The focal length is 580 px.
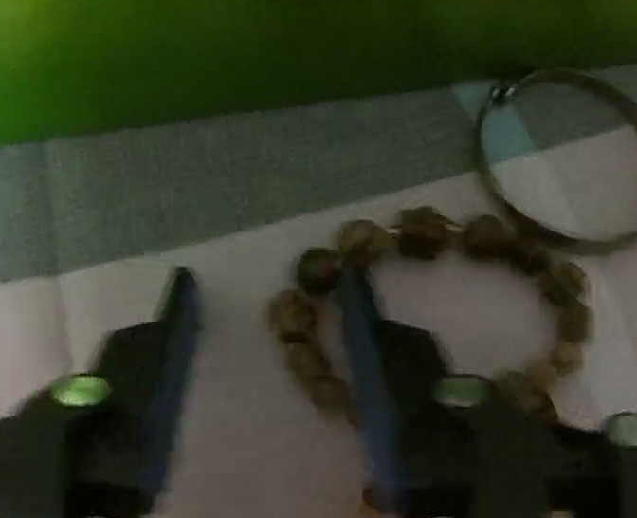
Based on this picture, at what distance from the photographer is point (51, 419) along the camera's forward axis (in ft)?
0.241

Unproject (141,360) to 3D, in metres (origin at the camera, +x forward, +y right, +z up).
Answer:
(0.092, -0.028, -0.017)

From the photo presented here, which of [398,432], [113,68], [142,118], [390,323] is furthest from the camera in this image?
[142,118]

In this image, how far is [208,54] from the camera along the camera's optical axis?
12.5 centimetres

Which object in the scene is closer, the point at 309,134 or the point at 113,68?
the point at 113,68

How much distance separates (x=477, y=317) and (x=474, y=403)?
54 millimetres

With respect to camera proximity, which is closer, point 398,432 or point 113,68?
point 398,432

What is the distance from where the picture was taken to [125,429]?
0.078 meters

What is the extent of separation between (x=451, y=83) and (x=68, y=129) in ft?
0.349

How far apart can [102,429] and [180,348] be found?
0.090 ft

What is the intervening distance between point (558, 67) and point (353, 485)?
128mm

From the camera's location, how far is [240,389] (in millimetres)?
126

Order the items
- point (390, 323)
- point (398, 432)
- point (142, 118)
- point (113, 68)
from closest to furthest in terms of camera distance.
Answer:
point (398, 432) < point (390, 323) < point (113, 68) < point (142, 118)

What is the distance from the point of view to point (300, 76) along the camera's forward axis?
140 millimetres

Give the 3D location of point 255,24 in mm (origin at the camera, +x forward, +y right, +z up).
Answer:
(119, -13, 51)

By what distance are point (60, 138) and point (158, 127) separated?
0.028 m

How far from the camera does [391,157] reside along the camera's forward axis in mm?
149

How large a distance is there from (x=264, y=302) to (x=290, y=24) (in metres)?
0.063

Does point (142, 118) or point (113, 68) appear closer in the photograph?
point (113, 68)

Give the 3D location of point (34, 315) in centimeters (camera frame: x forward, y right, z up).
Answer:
(12.8, -6.7, -1.6)

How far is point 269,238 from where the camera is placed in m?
0.139

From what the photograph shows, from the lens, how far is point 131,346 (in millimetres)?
95

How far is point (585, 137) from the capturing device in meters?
0.154
